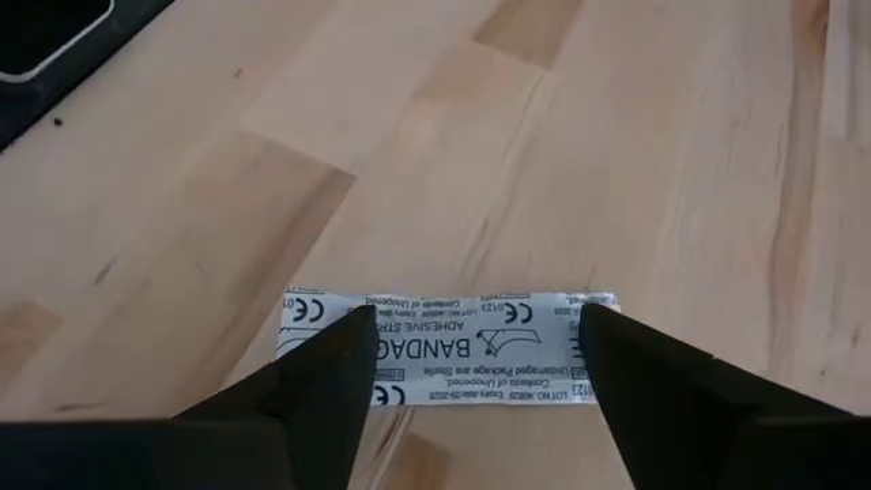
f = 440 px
Euclidean distance, fingertips → the flat white bandage sachet seen at [449, 350]?
=> 1.3 cm
